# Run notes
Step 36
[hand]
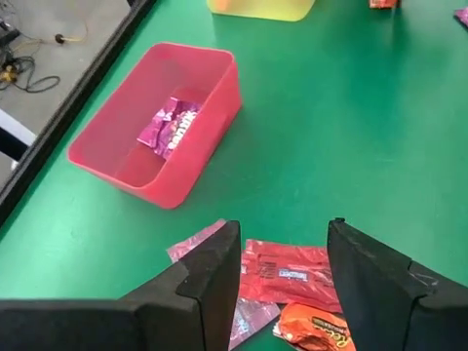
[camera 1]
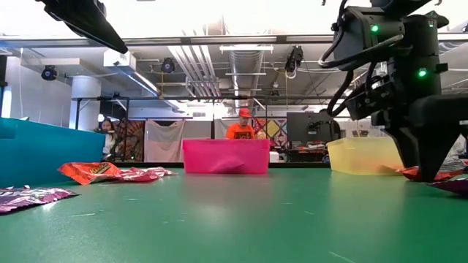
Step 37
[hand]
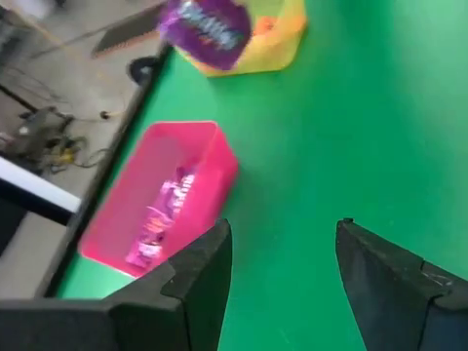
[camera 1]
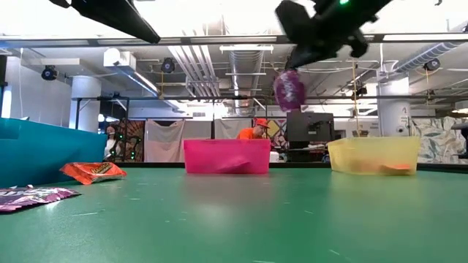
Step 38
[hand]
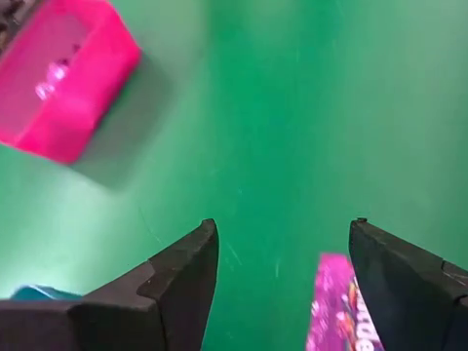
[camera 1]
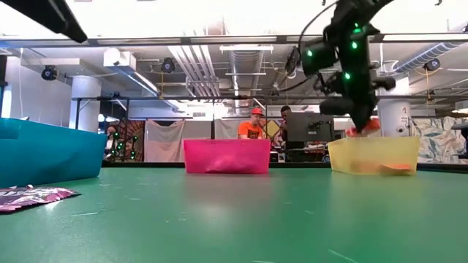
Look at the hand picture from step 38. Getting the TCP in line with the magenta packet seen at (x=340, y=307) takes 4.7 cm right and 9.9 cm down.
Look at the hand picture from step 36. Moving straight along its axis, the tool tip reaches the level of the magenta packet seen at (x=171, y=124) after 29.2 cm.
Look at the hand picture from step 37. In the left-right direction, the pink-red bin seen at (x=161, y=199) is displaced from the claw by 13.7 cm left.
